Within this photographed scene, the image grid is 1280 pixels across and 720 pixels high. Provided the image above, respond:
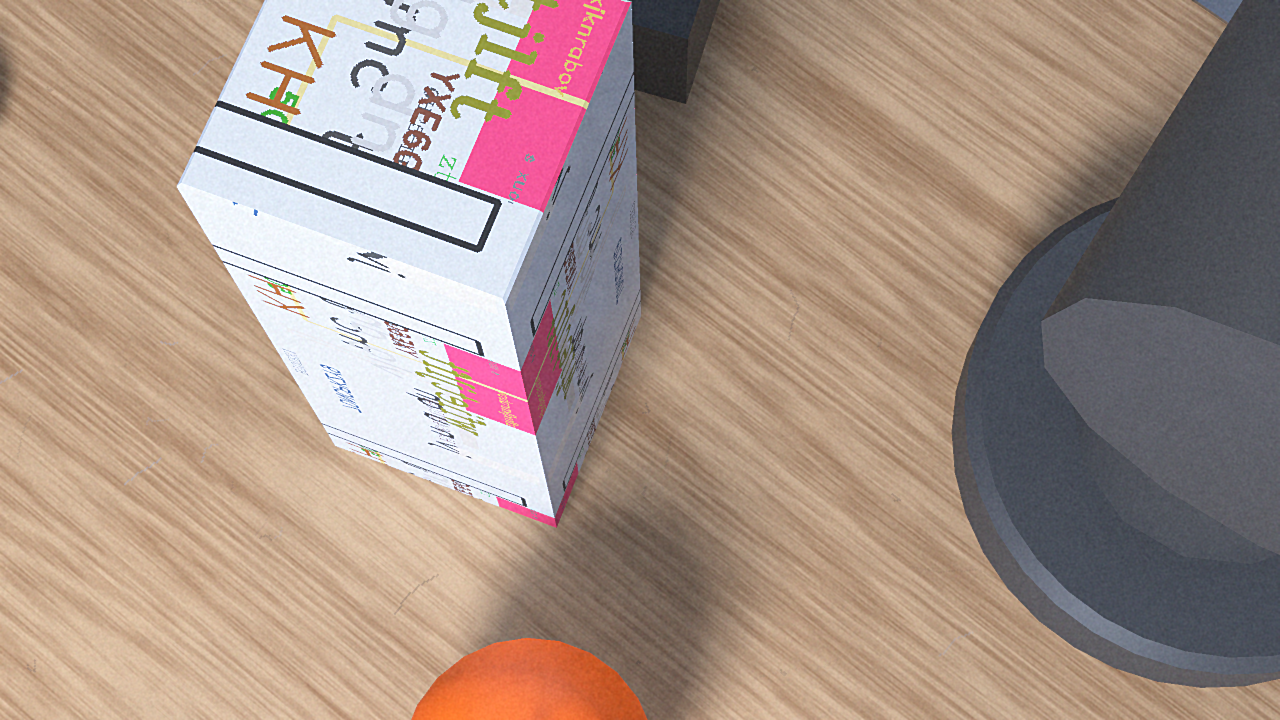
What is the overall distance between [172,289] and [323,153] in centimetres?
23.0

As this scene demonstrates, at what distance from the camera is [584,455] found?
607 mm

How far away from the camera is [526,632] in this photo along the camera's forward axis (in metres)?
0.596

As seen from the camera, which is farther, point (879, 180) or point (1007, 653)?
point (879, 180)

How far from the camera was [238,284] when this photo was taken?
0.469m

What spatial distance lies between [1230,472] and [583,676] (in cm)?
18.2

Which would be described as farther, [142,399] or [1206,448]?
[142,399]

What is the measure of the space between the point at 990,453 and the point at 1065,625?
5.3cm

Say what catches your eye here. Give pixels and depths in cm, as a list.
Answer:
- box (437, 226): 40.7 cm

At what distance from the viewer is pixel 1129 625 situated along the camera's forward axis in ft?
1.836

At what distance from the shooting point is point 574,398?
1.787 feet

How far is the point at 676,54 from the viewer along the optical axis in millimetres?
609

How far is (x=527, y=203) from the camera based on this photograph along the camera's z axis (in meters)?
0.409

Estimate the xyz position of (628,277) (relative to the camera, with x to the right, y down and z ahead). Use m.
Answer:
(-0.003, -0.023, 0.564)

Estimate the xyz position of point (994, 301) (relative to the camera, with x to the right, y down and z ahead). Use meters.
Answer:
(0.101, -0.017, 0.590)

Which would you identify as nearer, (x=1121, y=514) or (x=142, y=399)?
(x=1121, y=514)

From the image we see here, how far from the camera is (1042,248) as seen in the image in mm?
593

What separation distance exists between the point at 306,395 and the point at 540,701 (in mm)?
105
